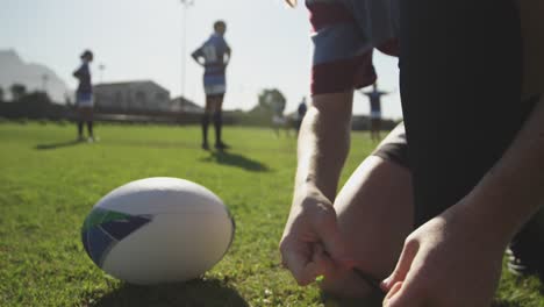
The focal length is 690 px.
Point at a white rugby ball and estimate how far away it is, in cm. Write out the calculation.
Location: (158, 231)
Edges: (81, 237), (234, 226)
Size in the image = √((234 − 81)² + (237 − 226)²) = 153 px
True size ≈ 27.5 cm
Depth = focal length × true size ÷ size in the image = 690 × 27.5 ÷ 153 = 124.0 cm
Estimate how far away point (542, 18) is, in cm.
83.8
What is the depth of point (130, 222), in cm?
122.5
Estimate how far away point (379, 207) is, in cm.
128.5
